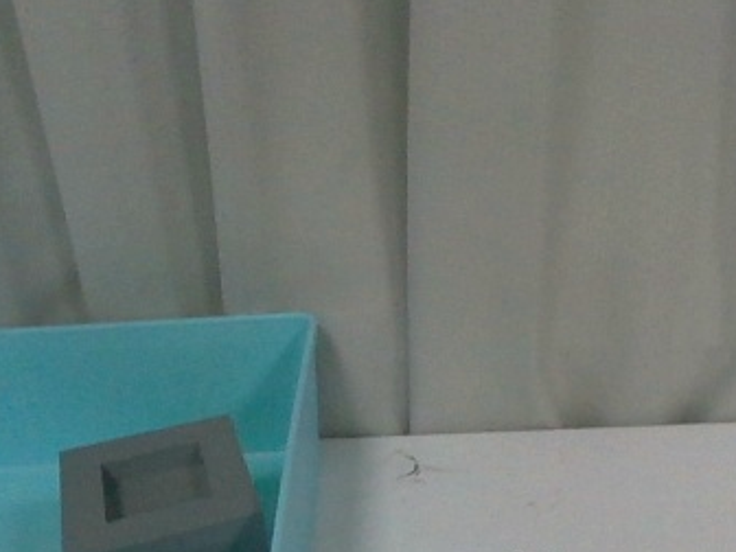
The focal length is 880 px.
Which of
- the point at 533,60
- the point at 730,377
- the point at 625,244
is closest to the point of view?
the point at 533,60

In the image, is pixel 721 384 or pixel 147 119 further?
pixel 721 384

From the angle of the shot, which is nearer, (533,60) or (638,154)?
(533,60)

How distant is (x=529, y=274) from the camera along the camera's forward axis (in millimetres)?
520

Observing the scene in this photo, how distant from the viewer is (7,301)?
0.552m

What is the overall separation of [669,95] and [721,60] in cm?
3.3

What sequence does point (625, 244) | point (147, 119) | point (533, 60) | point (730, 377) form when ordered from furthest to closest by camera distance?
point (730, 377), point (625, 244), point (147, 119), point (533, 60)

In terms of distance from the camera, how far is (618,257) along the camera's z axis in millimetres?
528

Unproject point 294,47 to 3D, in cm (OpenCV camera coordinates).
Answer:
(-3.7, -11.7, 47.2)

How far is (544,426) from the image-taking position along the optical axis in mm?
584

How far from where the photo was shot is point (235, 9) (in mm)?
458

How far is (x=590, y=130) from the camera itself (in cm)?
48.9

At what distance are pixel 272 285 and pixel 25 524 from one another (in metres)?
0.208

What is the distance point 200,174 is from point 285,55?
3.46 inches

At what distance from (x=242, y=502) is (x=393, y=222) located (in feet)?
0.639

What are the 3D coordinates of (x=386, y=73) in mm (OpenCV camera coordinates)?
(11, -108, 485)

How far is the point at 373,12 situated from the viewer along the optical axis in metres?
0.470

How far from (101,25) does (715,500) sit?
17.09 inches

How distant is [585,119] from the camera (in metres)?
0.486

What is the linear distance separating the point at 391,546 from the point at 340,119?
24.2cm

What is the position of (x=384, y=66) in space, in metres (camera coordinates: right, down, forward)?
(0.010, -0.111, 0.483)

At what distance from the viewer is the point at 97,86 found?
18.85 inches
